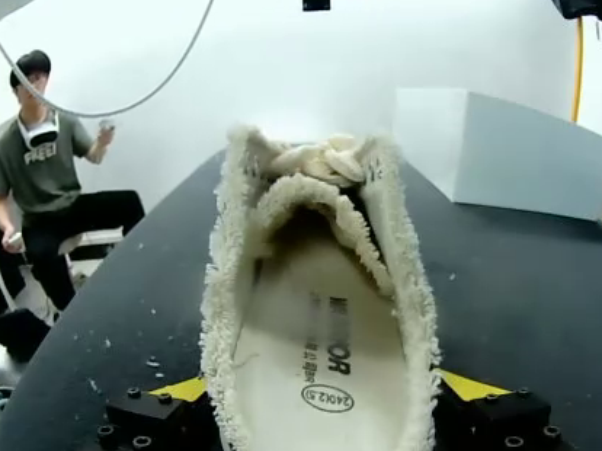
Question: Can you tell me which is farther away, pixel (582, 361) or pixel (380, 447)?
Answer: pixel (582, 361)

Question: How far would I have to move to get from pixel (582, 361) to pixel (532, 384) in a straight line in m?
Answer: 0.050

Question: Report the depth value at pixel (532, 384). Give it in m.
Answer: 0.108

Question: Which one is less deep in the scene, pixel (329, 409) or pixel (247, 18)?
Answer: pixel (329, 409)

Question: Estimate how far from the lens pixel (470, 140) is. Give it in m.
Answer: 0.314

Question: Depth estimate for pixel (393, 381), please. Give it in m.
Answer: 0.088

